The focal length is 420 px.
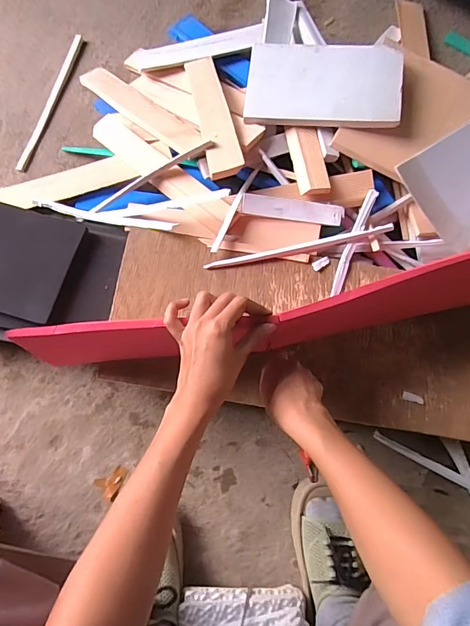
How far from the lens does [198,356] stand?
15.76 inches

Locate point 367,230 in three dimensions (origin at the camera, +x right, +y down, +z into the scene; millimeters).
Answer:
(194, -120, 609)

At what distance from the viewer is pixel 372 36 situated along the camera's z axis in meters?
0.786

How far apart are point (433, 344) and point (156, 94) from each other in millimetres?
597

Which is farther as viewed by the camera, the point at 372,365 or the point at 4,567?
the point at 372,365

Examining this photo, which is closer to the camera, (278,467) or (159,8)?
(278,467)

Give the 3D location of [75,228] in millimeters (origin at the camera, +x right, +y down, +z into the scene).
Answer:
(-229, -122, 600)

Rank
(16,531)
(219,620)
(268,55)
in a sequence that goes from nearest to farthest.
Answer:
(219,620) → (16,531) → (268,55)

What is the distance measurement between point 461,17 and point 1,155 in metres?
0.890

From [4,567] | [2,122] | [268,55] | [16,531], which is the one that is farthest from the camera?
[2,122]

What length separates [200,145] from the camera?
617 mm

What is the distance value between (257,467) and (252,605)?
0.164 meters

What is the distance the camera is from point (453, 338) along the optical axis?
1.953 ft

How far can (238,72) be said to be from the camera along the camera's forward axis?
71.0 centimetres

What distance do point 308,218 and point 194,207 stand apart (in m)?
0.167

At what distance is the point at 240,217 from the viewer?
619 mm

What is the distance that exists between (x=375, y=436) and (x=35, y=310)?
0.520 metres

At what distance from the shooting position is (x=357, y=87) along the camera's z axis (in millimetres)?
614

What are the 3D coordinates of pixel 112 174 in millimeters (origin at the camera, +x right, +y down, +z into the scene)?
(-197, -222, 669)

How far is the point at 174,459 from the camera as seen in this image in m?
0.353

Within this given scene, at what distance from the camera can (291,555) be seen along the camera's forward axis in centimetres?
57.6

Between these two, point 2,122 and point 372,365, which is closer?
point 372,365

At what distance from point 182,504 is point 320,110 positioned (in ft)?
2.002
